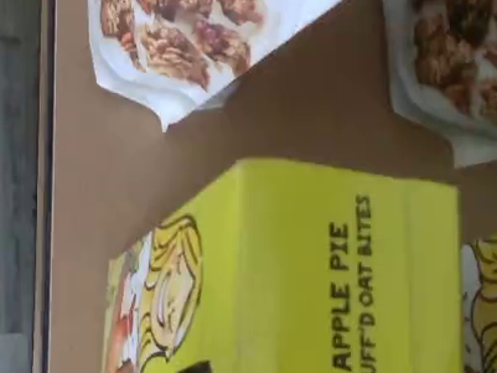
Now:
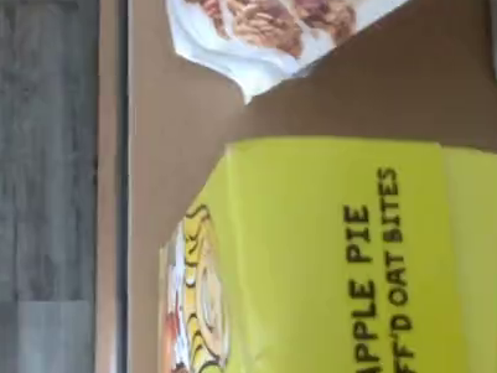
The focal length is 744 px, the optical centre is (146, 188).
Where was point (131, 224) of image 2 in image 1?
[54, 245]
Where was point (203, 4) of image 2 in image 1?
[121, 39]
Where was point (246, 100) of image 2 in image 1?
[163, 129]
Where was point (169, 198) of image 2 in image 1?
[90, 220]
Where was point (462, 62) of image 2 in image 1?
[361, 97]
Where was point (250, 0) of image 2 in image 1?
[161, 36]
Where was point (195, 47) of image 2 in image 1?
[115, 79]
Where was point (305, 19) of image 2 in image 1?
[209, 53]
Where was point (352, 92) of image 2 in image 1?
[261, 123]
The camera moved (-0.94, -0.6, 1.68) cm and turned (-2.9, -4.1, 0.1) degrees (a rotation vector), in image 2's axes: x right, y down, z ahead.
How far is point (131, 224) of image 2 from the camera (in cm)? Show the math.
Match in image 1: (54, 245)
Lens distortion: small
Corrected for the turn = (54, 245) rotated by (2.9, 4.1, -0.1) degrees = (108, 207)
Shift in x = 108 − 131 = -23 px
Pixels from centre = 108 − 146 = -38 px
Depth = (focal length × move right − pixels from centre × move ahead) ÷ shift = (744 × (-0.94) − (-38) × 1.68) ÷ (-23) = (-699.36 − (-63.84)) ÷ (-23) = -635.52 ÷ (-23) = 27.6 cm
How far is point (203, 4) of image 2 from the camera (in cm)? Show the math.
Match in image 1: (121, 39)
Lens distortion: small
Corrected for the turn = (121, 39) rotated by (2.9, 4.1, -0.1) degrees = (174, -1)
Shift in x = 174 − 203 = -29 px
Pixels from centre = 174 − 146 = 28 px
Depth = (focal length × move right − pixels from centre × move ahead) ÷ shift = (744 × (-0.94) − 28 × 1.68) ÷ (-29) = (-699.36 − 47.04) ÷ (-29) = -746.4 ÷ (-29) = 25.7 cm
